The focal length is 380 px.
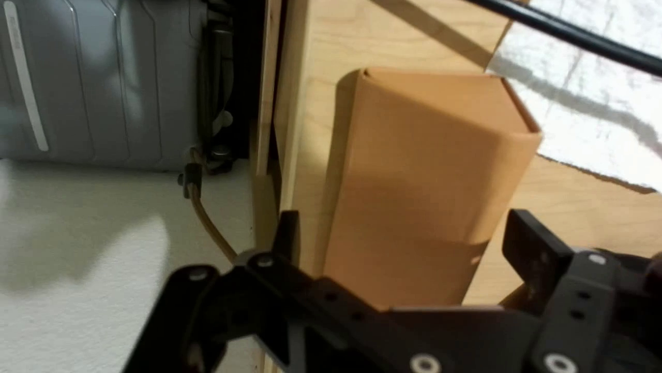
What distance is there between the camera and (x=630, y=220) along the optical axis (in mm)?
254

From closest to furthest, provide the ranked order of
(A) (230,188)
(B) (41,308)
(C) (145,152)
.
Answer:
(B) (41,308), (C) (145,152), (A) (230,188)

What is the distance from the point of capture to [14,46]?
1.988 ft

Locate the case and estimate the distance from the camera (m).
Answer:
(421, 160), 0.147 m

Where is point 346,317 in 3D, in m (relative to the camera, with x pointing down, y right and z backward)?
(0.029, 0.003, -0.085)

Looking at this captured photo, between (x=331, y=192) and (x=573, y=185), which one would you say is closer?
(x=331, y=192)

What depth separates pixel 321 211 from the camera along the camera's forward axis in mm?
191

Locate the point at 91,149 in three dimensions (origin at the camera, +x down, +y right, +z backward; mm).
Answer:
(-72, -460, -723)

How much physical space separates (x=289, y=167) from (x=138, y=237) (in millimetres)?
616

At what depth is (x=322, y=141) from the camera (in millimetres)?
170

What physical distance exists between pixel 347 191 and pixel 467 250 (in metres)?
0.057

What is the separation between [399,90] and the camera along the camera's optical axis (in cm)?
14.2

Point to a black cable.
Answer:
(574,36)

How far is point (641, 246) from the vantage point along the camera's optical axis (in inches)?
10.75

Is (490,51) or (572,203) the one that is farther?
(572,203)

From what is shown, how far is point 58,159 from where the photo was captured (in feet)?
2.367

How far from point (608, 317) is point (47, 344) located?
660 millimetres

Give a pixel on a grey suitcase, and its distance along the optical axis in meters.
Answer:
(104, 83), 0.663 meters

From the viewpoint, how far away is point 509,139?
12.6cm

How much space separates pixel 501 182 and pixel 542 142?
0.082 metres
